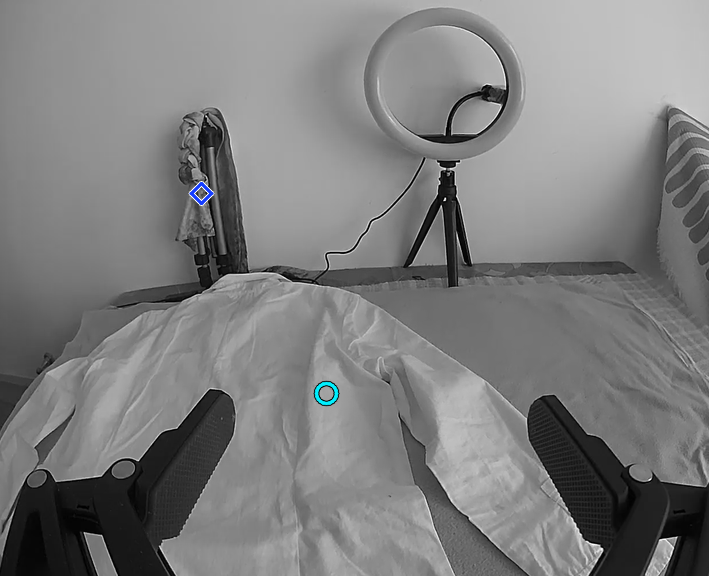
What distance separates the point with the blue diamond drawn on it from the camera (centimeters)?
Approximately 53.9 cm.
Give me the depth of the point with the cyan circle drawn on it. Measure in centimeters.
I'd say 35.9 cm.
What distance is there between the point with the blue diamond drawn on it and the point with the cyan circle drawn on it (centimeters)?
approx 39.0 cm
